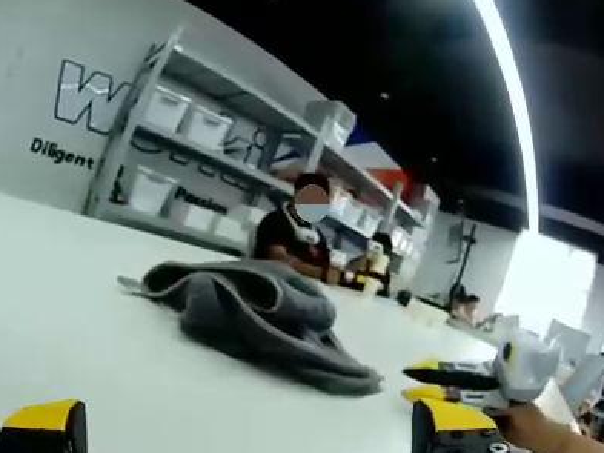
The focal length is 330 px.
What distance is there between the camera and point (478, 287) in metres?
5.62

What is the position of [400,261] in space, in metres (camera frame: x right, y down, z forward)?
(1.564, 0.523, 4.977)

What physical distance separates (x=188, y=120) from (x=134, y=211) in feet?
2.31

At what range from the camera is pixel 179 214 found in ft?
7.46

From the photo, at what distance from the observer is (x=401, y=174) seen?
5225 millimetres

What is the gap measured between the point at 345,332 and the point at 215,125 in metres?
1.84

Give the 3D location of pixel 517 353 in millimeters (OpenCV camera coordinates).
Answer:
(250, 131, 289)

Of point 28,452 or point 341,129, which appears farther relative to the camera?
point 341,129

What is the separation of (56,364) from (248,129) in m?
3.04

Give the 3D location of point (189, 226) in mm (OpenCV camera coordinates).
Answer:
(-786, -8, 2203)

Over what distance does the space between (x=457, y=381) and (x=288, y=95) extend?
132.09 inches

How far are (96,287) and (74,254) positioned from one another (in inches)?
5.15

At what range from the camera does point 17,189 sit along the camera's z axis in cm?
166.8

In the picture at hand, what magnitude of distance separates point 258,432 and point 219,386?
2.37 inches

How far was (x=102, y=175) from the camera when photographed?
2.10 meters

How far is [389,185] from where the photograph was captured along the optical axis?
5.01 metres

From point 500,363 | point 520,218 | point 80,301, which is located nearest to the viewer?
point 80,301

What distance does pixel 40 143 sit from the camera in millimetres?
1734

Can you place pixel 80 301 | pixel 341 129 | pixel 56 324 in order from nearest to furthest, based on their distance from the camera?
pixel 56 324 → pixel 80 301 → pixel 341 129

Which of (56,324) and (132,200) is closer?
(56,324)

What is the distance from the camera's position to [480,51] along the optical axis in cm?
216.1

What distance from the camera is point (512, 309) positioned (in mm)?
5074

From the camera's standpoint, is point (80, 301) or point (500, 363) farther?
point (500, 363)
